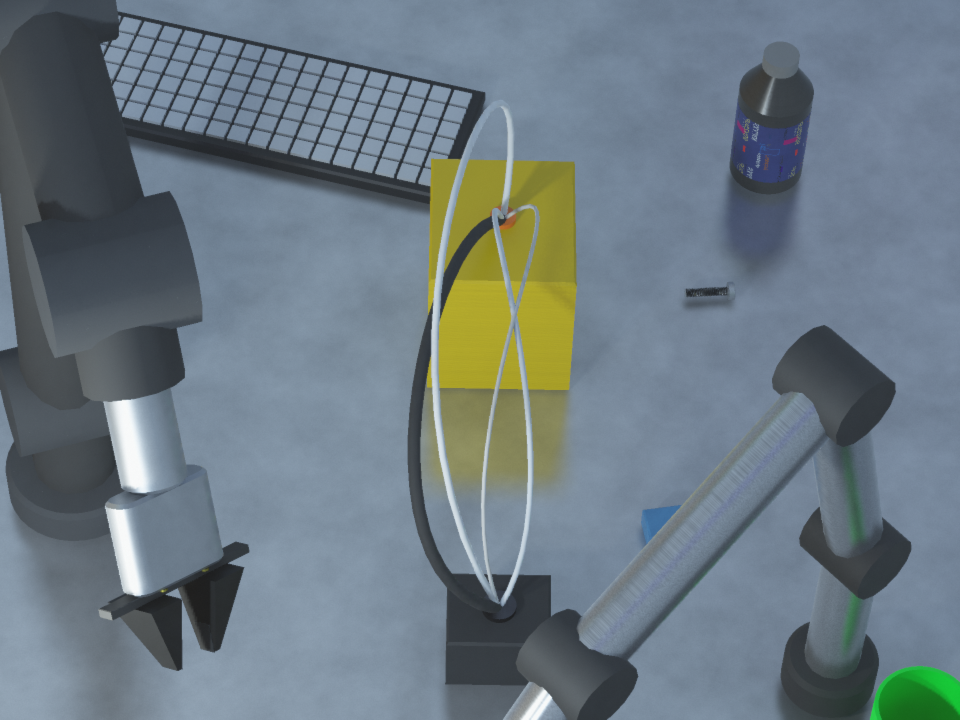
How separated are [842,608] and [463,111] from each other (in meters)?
0.654

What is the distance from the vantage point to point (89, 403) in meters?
2.285

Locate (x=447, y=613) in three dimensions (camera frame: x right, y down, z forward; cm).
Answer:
(-2.4, 18.9, 228.5)

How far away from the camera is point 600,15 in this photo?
275.3 centimetres

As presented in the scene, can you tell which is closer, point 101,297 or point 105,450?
point 101,297

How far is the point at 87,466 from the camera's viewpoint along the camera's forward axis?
2.349 m

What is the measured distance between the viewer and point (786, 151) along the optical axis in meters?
2.584

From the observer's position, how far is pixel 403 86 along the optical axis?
2.670 metres

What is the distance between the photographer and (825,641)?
7.376 feet

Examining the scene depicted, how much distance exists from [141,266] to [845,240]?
0.935 m

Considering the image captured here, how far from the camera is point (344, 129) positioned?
8.665 ft

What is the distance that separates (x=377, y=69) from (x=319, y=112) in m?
0.074

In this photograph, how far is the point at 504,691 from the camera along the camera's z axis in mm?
2309

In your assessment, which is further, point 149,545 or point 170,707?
point 170,707

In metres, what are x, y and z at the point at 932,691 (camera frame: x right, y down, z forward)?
(0.329, 0.241, 2.231)

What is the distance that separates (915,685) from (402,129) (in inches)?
27.93

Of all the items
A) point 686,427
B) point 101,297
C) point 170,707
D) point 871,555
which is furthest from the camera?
point 686,427

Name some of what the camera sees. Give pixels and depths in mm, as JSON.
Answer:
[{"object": "bottle", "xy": [772, 122], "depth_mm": 2554}]
